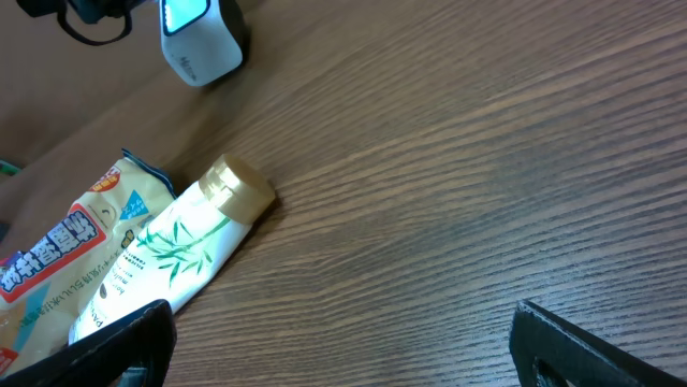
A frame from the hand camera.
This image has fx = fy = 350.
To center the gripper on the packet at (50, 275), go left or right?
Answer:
left
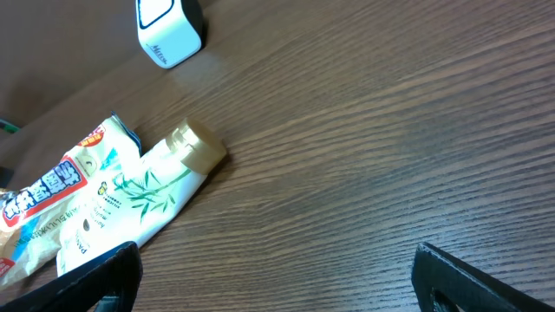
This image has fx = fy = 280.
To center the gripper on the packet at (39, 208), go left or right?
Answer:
left
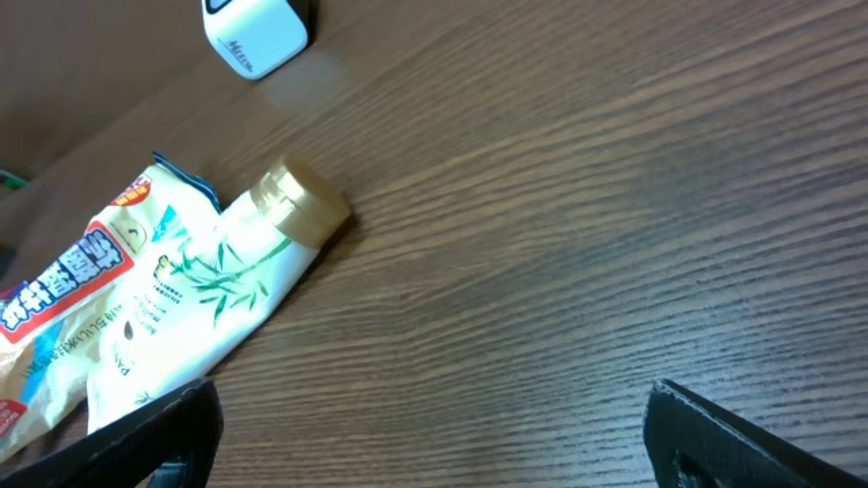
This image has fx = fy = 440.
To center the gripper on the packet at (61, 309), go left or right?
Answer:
left
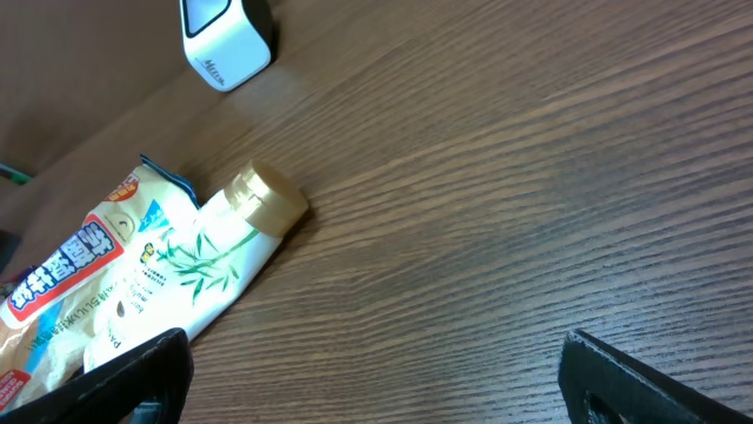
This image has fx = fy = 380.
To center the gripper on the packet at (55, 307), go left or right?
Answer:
left
